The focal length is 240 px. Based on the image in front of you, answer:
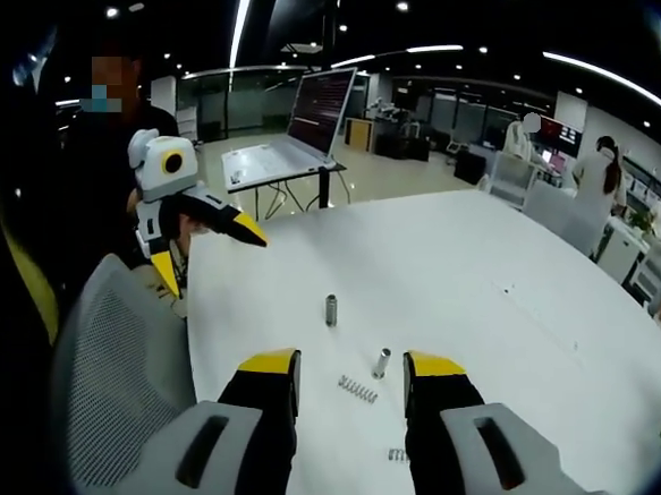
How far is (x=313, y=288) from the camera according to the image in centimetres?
42.5

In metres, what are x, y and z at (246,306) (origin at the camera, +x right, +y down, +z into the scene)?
(-0.142, 0.099, 0.379)

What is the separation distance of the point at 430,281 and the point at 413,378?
40.1cm

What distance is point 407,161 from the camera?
15.009 ft

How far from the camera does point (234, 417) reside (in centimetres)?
5.5

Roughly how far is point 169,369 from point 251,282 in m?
0.225

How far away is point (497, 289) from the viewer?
419mm

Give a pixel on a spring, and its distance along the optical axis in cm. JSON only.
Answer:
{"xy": [357, 389], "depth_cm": 26.6}

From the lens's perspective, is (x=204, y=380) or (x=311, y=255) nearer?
(x=204, y=380)

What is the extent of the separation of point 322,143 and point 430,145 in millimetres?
5406

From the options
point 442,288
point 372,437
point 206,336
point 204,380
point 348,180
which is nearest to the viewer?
point 372,437

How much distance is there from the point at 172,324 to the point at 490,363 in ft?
1.649

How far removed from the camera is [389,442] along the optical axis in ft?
0.665

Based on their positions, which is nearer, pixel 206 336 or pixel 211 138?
pixel 206 336

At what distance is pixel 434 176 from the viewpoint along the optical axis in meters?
3.837

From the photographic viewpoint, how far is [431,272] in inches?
18.45

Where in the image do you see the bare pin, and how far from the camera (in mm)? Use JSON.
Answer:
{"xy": [382, 364], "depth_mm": 260}

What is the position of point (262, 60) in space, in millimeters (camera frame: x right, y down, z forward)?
(-1741, -4488, 4302)

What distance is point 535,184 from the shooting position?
0.874 m
